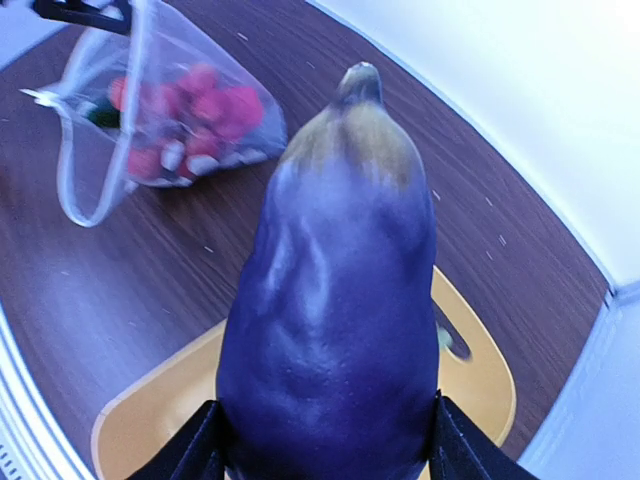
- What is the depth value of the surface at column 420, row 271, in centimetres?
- 7.4 cm
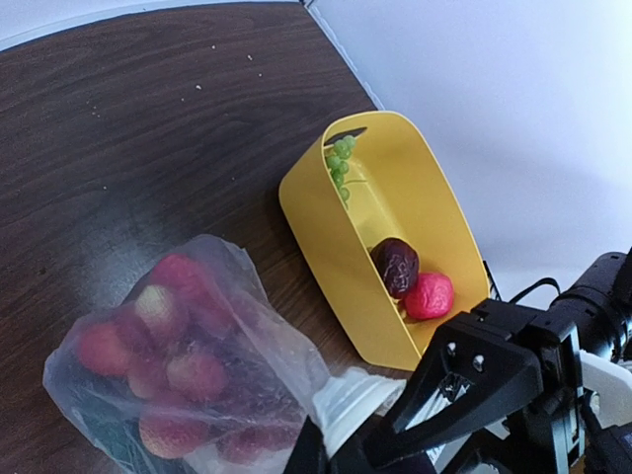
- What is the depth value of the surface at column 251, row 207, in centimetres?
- 38.2 cm
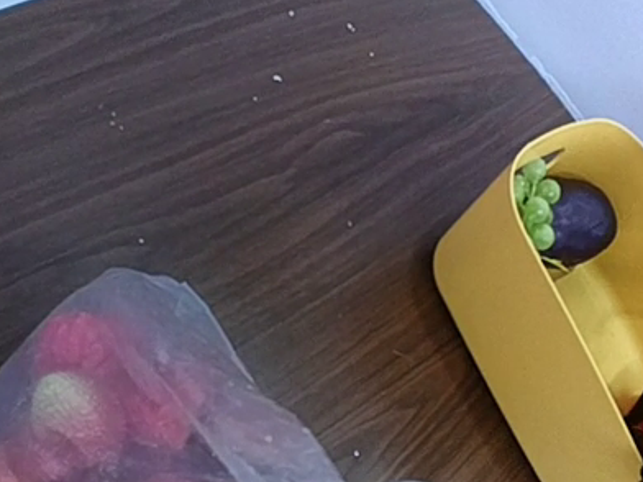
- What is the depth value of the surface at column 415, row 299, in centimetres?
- 39.5 cm
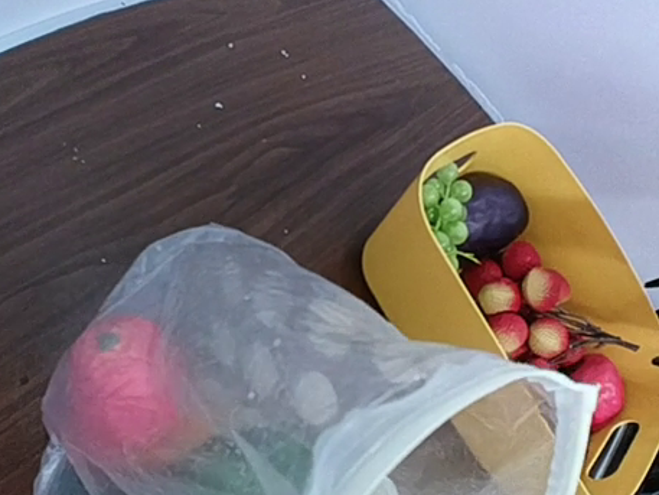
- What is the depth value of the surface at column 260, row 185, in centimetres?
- 40.8 cm
